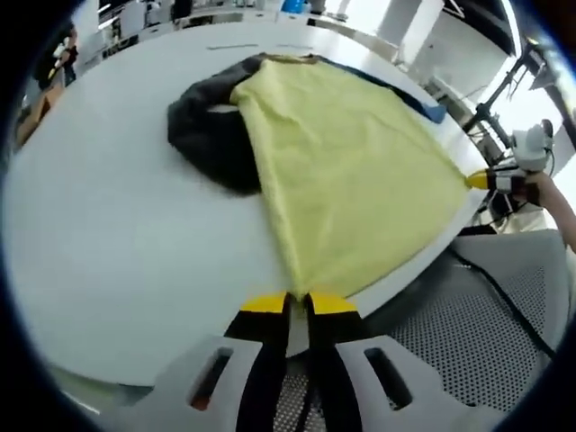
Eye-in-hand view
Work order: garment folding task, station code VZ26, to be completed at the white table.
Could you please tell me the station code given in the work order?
The station code in the work order is VZ26.
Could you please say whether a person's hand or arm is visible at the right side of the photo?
Yes, it is.
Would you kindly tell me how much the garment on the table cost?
I'm sorry, but the photo doesn't show what the garment cost, so I can't tell.
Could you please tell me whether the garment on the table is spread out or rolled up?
It is spread out across the tabletop.
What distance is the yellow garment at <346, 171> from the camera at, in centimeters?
18.3
